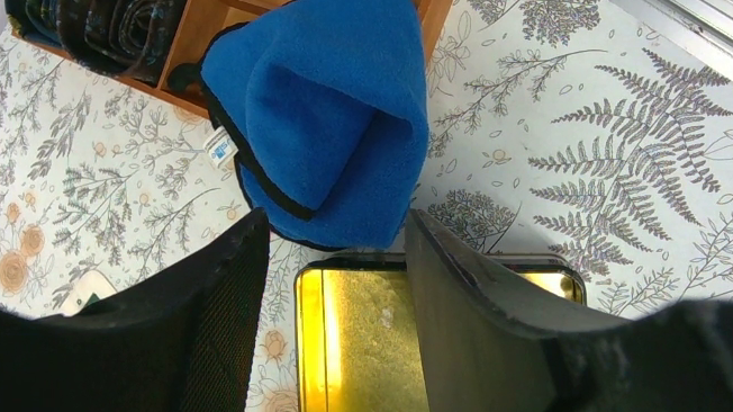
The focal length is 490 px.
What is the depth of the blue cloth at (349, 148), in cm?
27.0
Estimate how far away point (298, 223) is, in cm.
29.3
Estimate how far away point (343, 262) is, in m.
0.309
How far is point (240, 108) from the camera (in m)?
0.300
